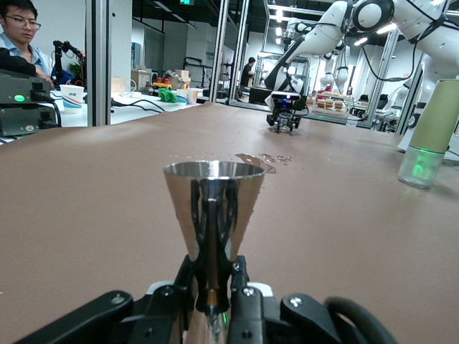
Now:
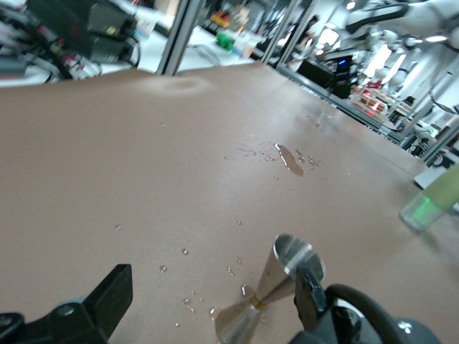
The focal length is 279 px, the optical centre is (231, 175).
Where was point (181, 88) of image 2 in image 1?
[118, 135]
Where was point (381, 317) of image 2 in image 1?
on the gripper
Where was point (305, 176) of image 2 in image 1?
[278, 172]
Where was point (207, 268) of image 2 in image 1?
hidden
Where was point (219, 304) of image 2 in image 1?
out of view
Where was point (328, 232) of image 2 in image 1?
[324, 215]
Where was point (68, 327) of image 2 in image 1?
on the gripper
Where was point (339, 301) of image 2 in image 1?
on the gripper
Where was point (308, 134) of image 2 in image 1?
[272, 140]
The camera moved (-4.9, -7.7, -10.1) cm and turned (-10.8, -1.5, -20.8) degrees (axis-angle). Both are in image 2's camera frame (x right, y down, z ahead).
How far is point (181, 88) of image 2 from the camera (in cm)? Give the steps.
Same point in image 1: (118, 135)
Lens distortion: small
Corrected for the turn = (118, 135) rotated by (10.8, 1.5, 20.8) degrees = (152, 42)
Shift in y = 42 - 88 = -46 px
Pixels from centre = 42 - 175 = -133 px
Depth = (focal length * move down - pixels from centre * move ahead) / shift = (279 * (-7.7) - (-133) * (-10.1)) / (-46) = (-2148.3 - 1343.3) / (-46) = -3491.6 / (-46) = 75.9 cm
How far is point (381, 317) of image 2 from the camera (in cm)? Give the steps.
Same point in image 1: it moves with the camera, so can't triangulate
Depth by eye ~ 9.9 cm
